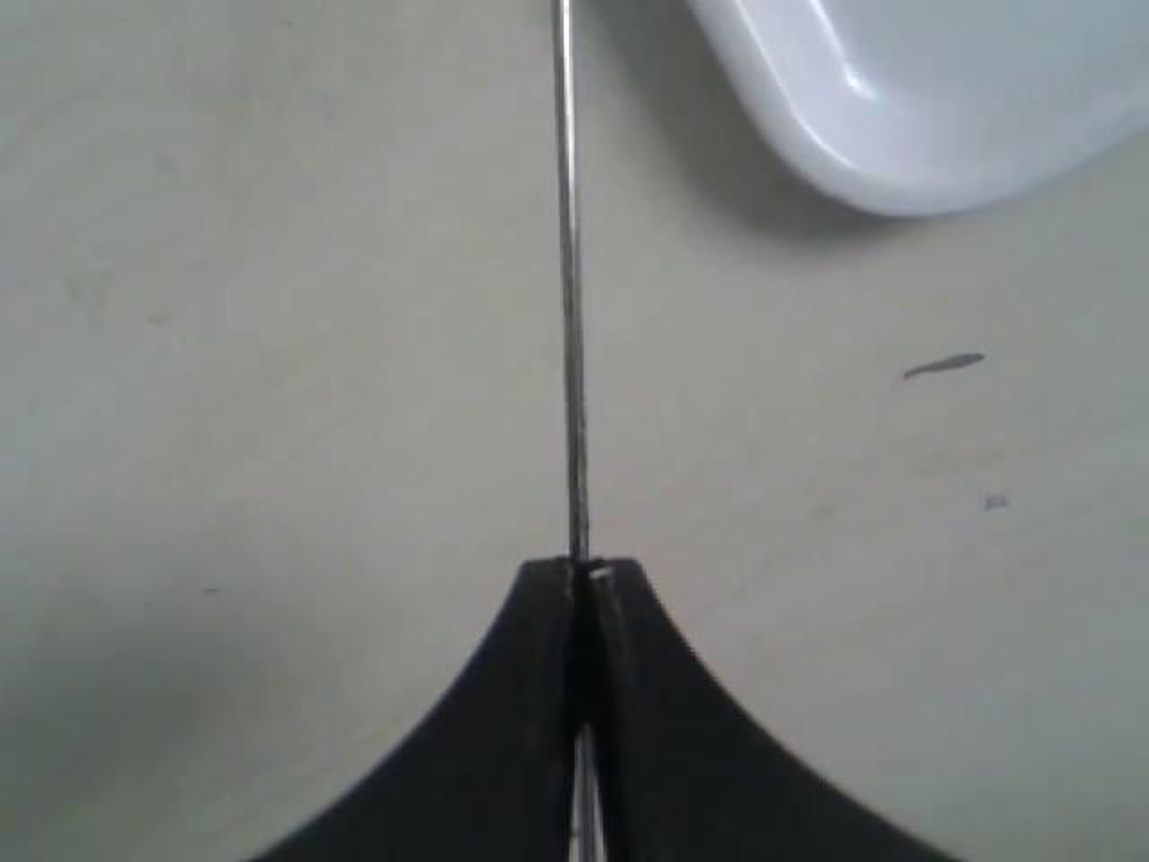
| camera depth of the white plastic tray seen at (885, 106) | 15 cm |
